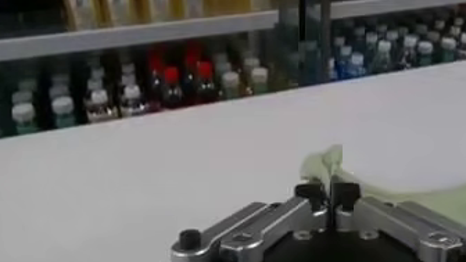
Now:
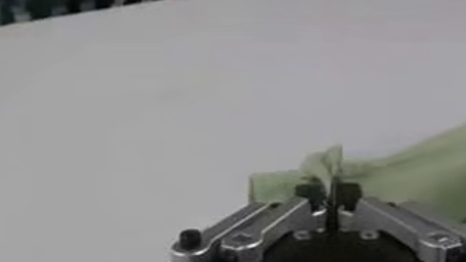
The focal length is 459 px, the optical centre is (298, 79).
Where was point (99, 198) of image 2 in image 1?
out of view
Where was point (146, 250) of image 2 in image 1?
out of view
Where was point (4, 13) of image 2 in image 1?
out of view
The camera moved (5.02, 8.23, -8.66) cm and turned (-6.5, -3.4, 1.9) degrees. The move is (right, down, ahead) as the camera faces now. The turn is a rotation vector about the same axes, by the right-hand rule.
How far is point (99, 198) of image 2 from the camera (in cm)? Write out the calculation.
In image 1: out of view, so can't triangulate
Estimated depth ≈ 28.6 cm
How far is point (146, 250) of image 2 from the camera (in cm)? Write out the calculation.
In image 1: out of view, so can't triangulate
Estimated depth ≈ 25.3 cm
